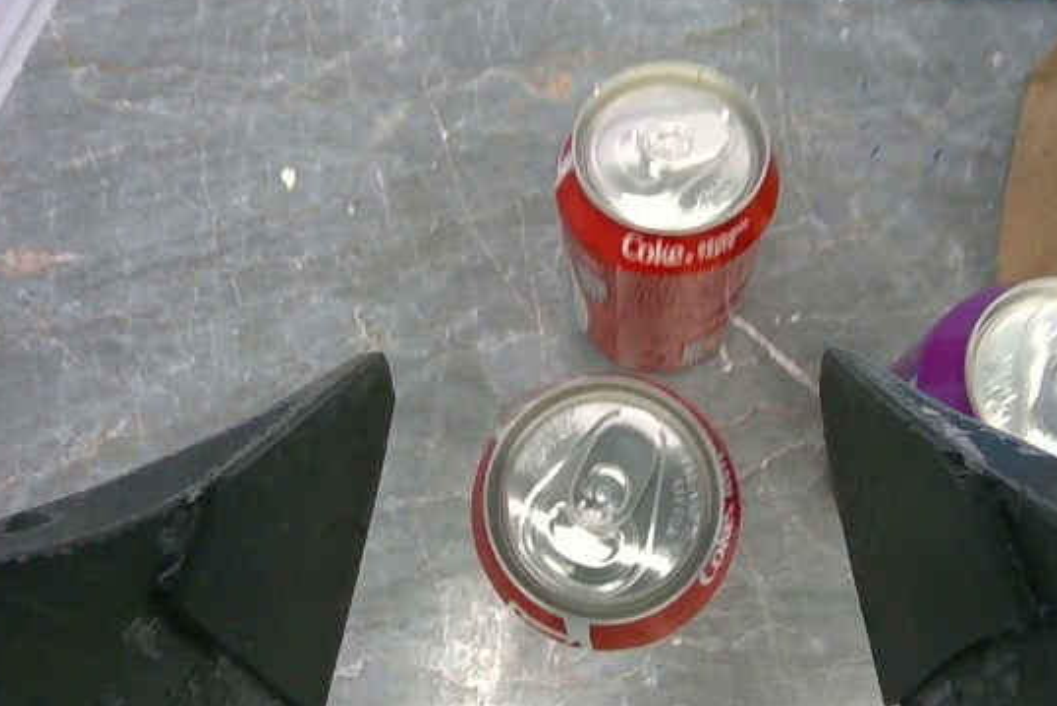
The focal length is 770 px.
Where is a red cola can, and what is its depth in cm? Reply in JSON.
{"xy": [667, 181], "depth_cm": 20.7}
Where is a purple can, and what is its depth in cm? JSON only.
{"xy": [1056, 360], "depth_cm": 18.5}
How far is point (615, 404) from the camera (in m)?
0.183
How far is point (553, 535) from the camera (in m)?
0.171
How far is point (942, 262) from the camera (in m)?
0.319
